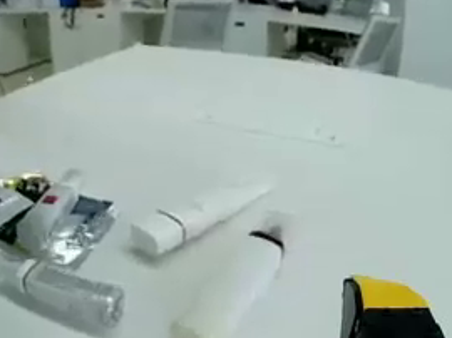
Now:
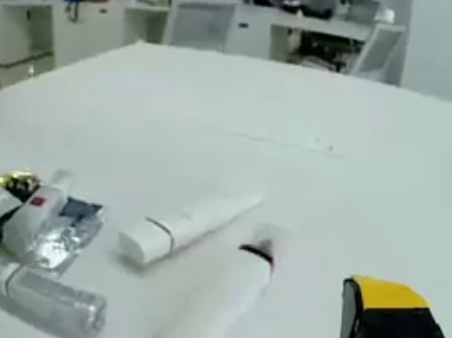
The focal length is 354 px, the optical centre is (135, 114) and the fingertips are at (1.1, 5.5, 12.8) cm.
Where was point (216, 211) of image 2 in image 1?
[226, 202]
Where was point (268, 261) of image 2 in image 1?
[279, 246]
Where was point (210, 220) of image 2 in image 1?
[220, 210]
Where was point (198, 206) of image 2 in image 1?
[207, 197]
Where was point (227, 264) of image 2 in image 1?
[238, 251]
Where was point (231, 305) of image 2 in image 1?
[244, 291]
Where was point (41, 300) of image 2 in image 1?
[58, 294]
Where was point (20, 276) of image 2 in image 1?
[37, 272]
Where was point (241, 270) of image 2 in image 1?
[253, 256]
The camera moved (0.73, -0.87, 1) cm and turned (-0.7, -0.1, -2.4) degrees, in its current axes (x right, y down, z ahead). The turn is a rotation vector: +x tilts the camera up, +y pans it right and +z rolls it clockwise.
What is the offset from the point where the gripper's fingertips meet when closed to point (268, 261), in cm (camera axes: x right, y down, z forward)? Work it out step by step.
Match in image 1: (279, 246)
Lens distortion: too large to triangulate
Depth ≈ 27.4 cm
Right of the camera ≈ 11.6 cm
Down from the camera ≈ 12.9 cm
From the fingertips = (right, down, depth) - fingertips = (11.6, 12.9, 27.4) - (1.1, 5.5, 12.8) = (10.5, 7.4, 14.6) cm
Would the fingertips close on that exact spot? no
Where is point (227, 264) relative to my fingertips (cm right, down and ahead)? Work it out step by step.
Match in image 1: (238, 251)
Lens distortion: too large to triangulate
Depth ≈ 26.9 cm
Right of the camera ≈ 7.6 cm
Down from the camera ≈ 12.5 cm
From the fingertips = (right, down, depth) - fingertips = (7.6, 12.5, 26.9) - (1.1, 5.5, 12.8) = (6.5, 7.0, 14.1) cm
Would the fingertips close on that exact spot? no
